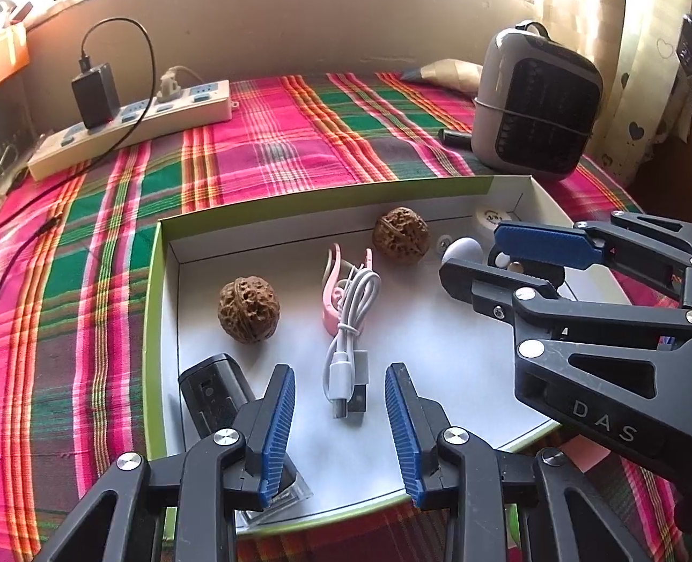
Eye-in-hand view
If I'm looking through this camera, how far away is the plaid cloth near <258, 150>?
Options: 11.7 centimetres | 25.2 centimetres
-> 25.2 centimetres
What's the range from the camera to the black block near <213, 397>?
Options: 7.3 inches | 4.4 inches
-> 4.4 inches
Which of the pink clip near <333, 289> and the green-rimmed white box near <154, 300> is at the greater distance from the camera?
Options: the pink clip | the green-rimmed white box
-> the pink clip
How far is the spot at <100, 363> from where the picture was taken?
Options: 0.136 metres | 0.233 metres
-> 0.136 metres
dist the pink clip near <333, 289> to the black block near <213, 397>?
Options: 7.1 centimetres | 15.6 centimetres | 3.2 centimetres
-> 7.1 centimetres
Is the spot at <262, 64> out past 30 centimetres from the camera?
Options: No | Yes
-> Yes
